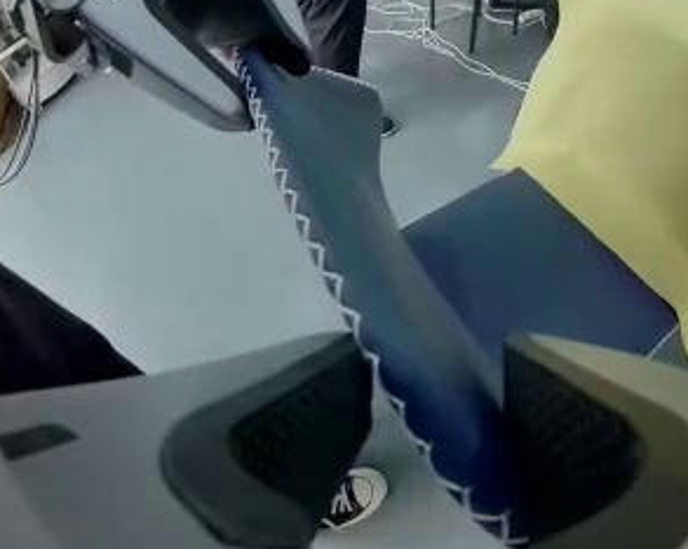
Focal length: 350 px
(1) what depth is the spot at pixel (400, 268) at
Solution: 11.3 cm
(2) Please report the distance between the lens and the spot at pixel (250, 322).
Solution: 107.3 cm
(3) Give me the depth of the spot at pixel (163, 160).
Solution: 144.0 cm
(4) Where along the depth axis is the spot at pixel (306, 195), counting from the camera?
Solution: 11.9 cm
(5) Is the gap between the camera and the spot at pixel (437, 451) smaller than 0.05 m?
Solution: no
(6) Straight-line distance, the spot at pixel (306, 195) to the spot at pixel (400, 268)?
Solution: 4.0 cm
